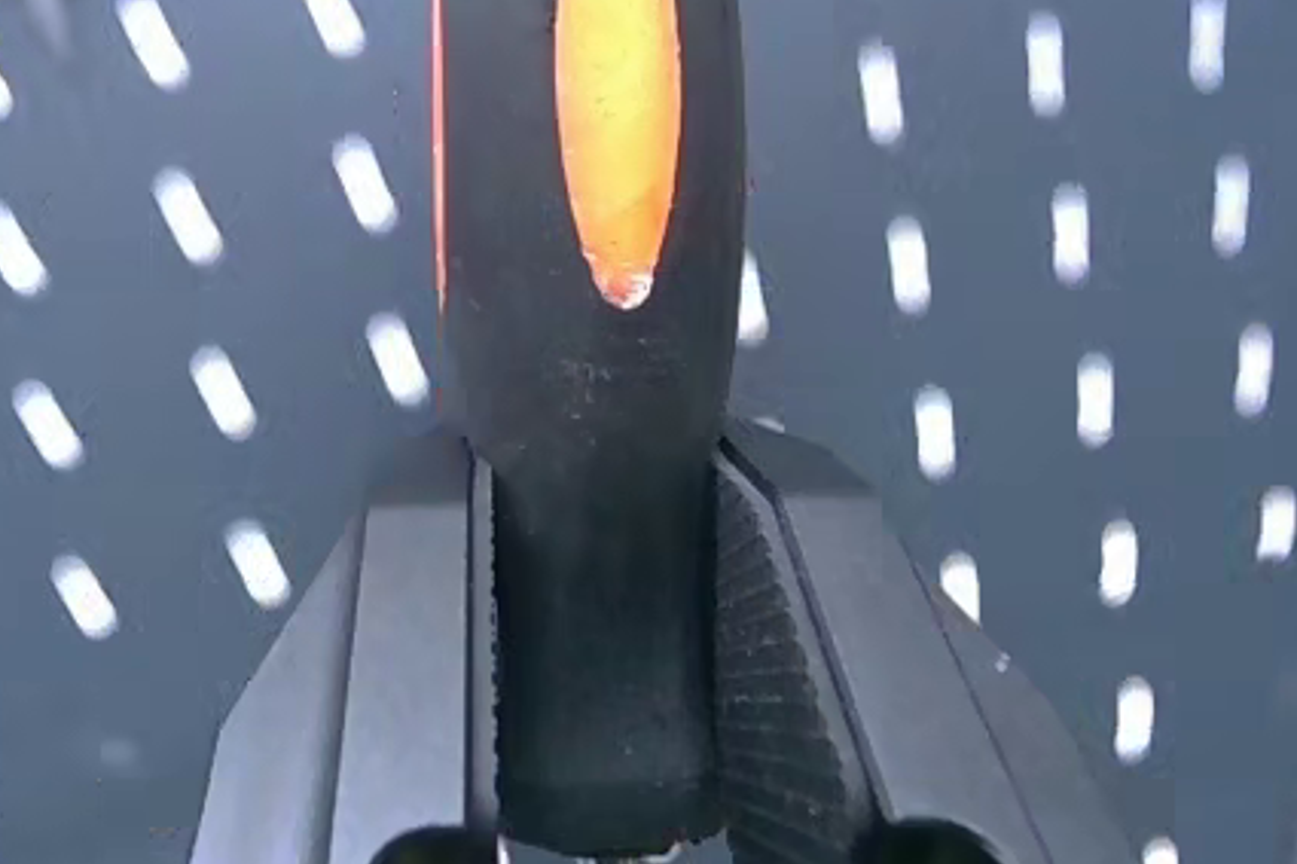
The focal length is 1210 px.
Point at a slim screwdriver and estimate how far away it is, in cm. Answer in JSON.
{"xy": [590, 65], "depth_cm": 8.0}
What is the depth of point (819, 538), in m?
0.075
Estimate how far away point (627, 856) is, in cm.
8.7
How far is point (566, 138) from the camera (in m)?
0.080
